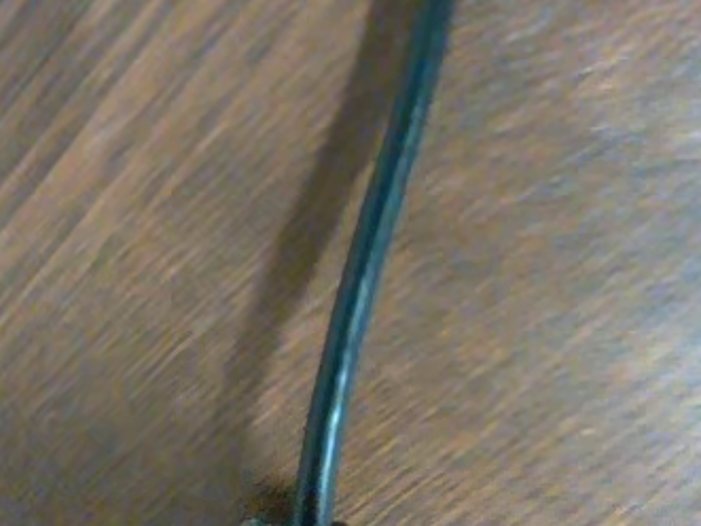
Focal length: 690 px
### Need depth of the point at [34, 261] from the camera.
Around 10.3 cm

### Now find how far the point at [43, 512] is from the point at [79, 442].
Around 1.4 cm

### Give me the range from the camera to the point at [81, 395].
Around 10.4 cm

### Determine whether the point at [79, 442] is positioned at a distance of less than 20 cm from the camera. (Y/N)
Y

### In this image, is the point at [627, 24] over 20 cm away from the camera? (Y/N)
N

### Say whether the point at [43, 512] is located less than 5.5 cm from the camera that shot this. (Y/N)
N

